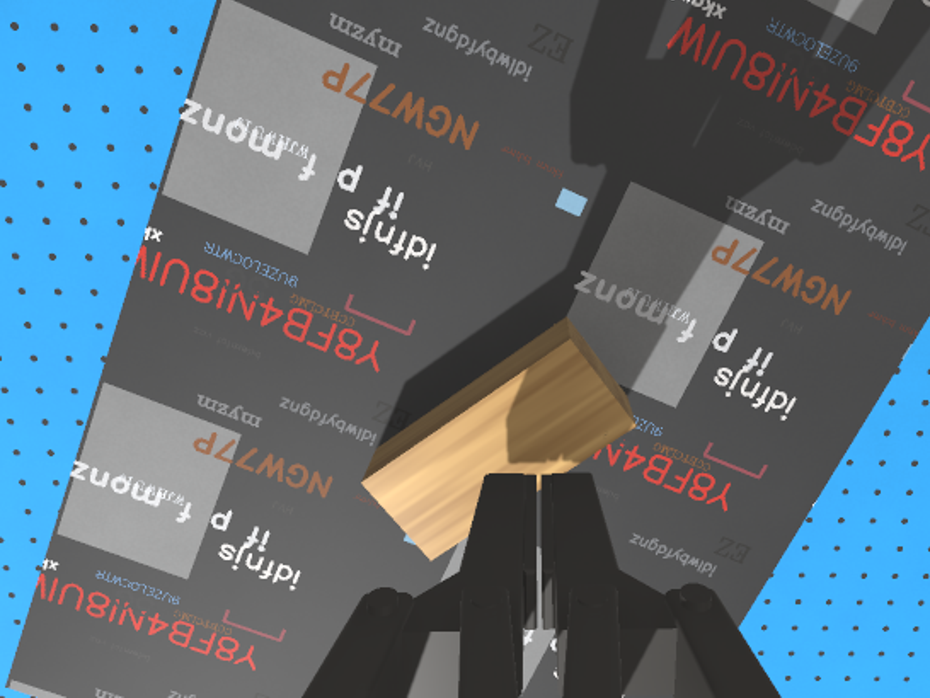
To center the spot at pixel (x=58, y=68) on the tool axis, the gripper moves 11.2 centimeters to the left and 8.6 centimeters up.
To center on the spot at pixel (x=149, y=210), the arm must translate left.
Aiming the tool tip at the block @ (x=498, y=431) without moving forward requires 0.8 centimeters to the left and 1.1 centimeters up.
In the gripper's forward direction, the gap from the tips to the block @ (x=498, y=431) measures 0.8 centimeters.
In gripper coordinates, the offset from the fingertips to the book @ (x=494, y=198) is 0.9 centimeters to the left, 5.9 centimeters up and 2.2 centimeters forward.
